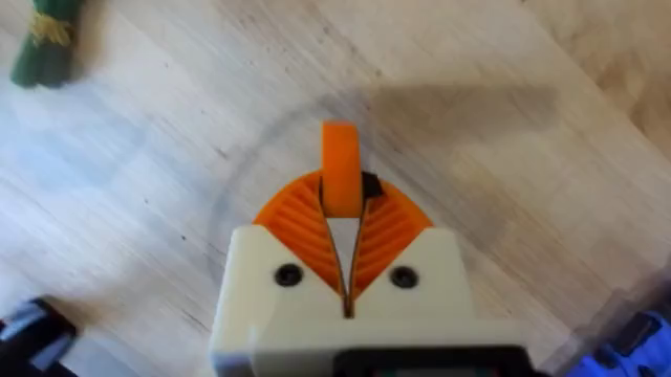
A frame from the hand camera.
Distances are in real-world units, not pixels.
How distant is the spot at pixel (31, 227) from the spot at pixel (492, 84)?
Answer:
14.7 inches.
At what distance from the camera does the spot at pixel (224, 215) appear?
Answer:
11.9 inches.
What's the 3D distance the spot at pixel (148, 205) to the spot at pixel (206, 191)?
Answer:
1.9 inches.
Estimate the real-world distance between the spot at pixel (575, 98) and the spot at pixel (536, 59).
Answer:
1.6 inches.
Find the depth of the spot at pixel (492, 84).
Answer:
11.0 inches.
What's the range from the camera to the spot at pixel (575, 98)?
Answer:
11.1 inches.
